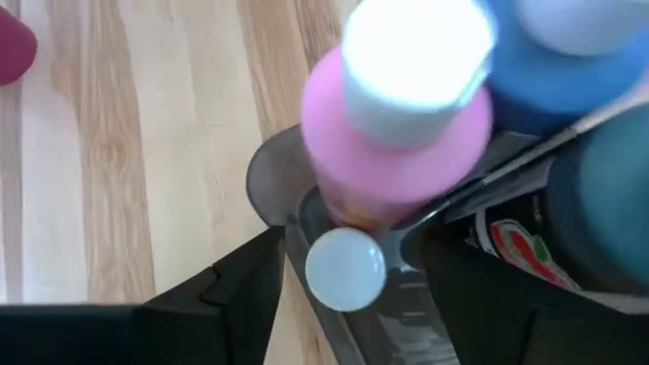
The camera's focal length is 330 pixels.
the depth at the small yellow bottle at (346, 269)?
(1) 11.3 centimeters
(2) 17.8 centimeters
(3) 28.1 centimeters
-> (1) 11.3 centimeters
Measure the width of the small yellow bottle at (346, 269) from the image.
(1) 2.8 centimeters
(2) 4.6 centimeters
-> (1) 2.8 centimeters
Let me check the distance from the small yellow bottle at (346, 269) to the blue bottle at (578, 61).
(1) 8.5 centimeters
(2) 90.2 centimeters
(3) 18.7 centimeters
(4) 41.0 centimeters
-> (1) 8.5 centimeters
distance camera the blue bottle at (578, 61)
(1) 11.3 centimeters
(2) 2.8 centimeters
(3) 7.1 centimeters
(4) 4.5 centimeters
-> (3) 7.1 centimeters
